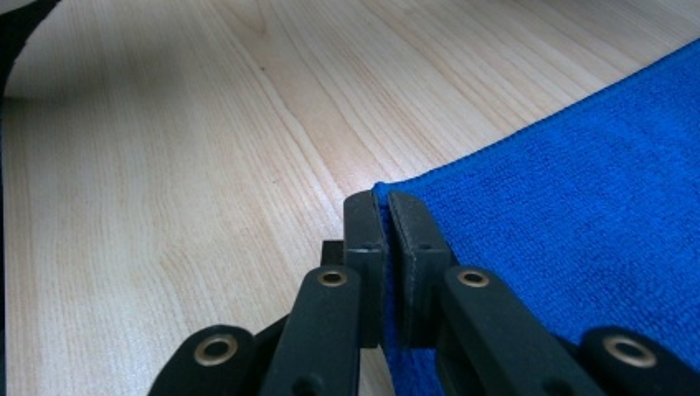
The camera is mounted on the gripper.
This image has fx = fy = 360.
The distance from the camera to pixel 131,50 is 186 mm.
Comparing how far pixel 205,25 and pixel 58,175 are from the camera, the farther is pixel 205,25.
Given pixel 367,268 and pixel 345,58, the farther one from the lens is pixel 345,58.
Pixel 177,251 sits 126 mm from the camera.
